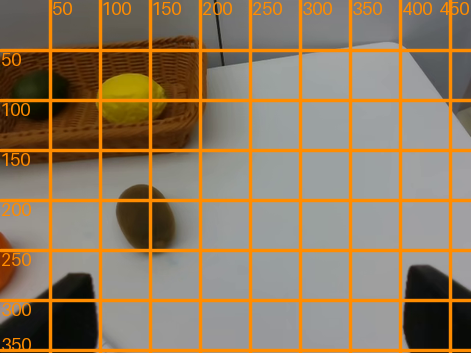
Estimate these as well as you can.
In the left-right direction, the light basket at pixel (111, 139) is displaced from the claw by 14 centimetres to the left.
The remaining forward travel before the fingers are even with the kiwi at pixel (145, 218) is 29 centimetres.
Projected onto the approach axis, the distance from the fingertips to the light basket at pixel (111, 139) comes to 38 centimetres.
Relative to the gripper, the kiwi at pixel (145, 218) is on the left.
